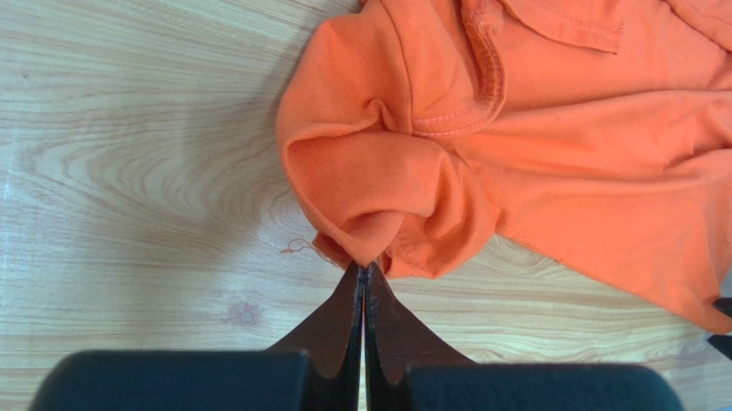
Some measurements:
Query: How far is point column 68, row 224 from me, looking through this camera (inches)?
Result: 6.1
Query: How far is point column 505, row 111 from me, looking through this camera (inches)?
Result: 10.3
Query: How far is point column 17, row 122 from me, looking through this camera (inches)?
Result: 5.7
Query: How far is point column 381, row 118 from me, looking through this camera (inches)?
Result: 8.2
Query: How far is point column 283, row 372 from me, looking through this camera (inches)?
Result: 1.3
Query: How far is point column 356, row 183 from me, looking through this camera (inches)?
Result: 7.3
